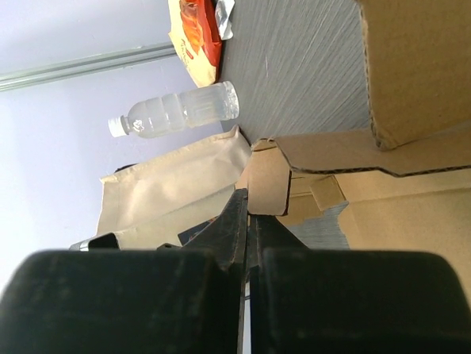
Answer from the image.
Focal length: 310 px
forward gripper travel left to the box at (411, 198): 1 cm
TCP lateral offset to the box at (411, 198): 9 cm right
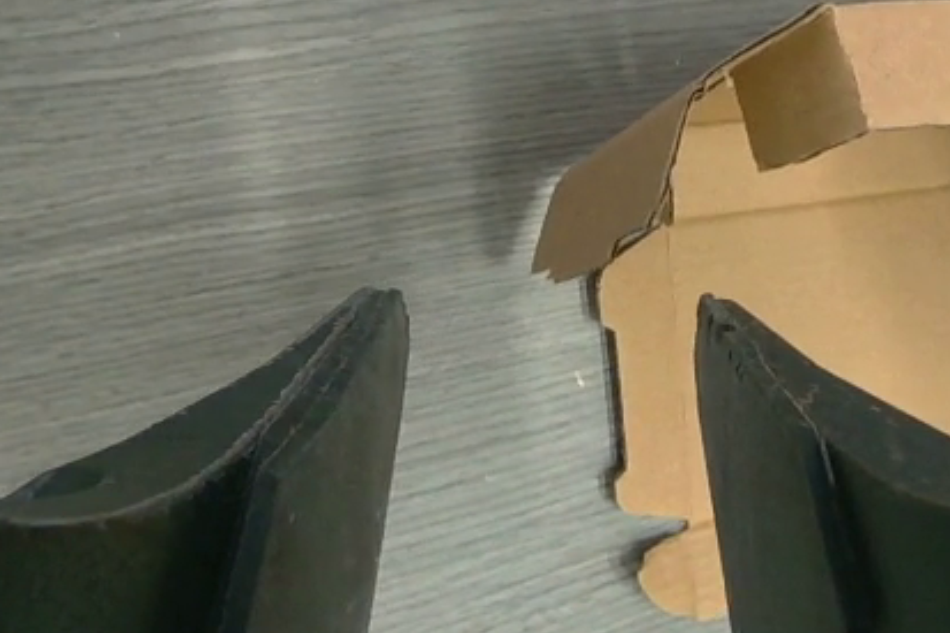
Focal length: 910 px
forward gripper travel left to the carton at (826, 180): 8 cm
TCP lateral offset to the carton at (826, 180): 8 cm right
